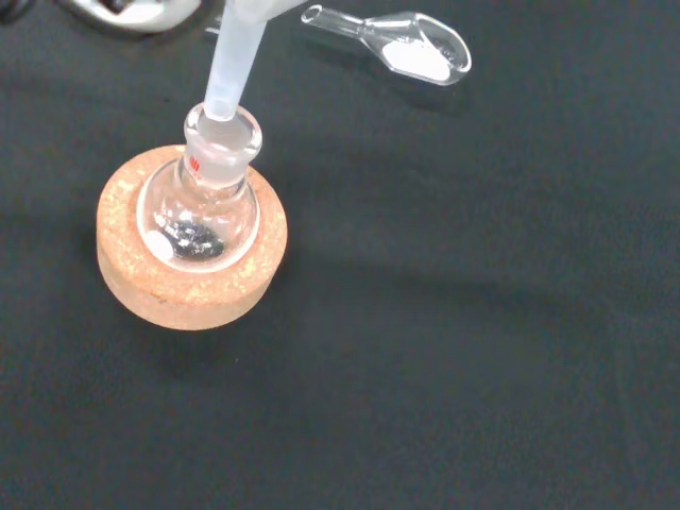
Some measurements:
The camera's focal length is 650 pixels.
<question>Which object, the surface at <277, 301> or the stem @ <232, 65>, has more distance to the camera? Answer in JSON.</question>
<answer>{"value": "surface at <277, 301>"}</answer>
<question>need distance the surface at <534, 472> to the stem @ <232, 65>
[mm] A rough figure will do. Answer in JSON.</question>
<answer>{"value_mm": 228}</answer>
<question>So how far away from us is the surface at <534, 472> in this picture, in mm? A rough figure will do. Answer in JSON.</question>
<answer>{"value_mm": 306}</answer>
<question>Which is farther away in this picture, the surface at <27, 271> or the surface at <630, 353>? Answer in JSON.</question>
<answer>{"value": "surface at <630, 353>"}</answer>
<question>Quick check: how far is the surface at <145, 91> from the surface at <27, 271>, in mm? A rough figure will do. Answer in JSON.</question>
<answer>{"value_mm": 113}</answer>
